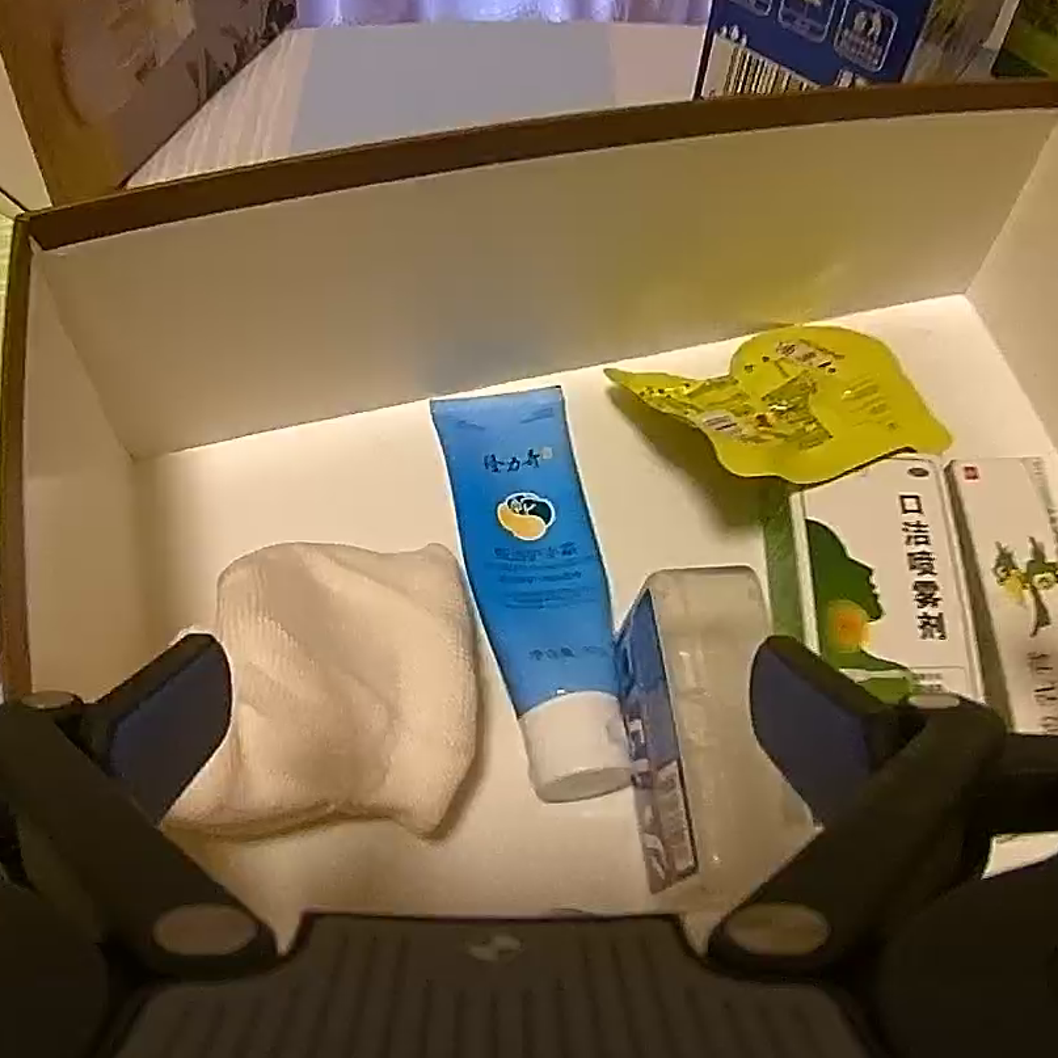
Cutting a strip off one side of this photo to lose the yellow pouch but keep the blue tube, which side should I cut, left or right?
right
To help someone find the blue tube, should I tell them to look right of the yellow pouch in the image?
no
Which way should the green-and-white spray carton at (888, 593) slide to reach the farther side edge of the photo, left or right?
left
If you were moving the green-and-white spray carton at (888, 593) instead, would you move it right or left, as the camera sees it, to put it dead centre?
left
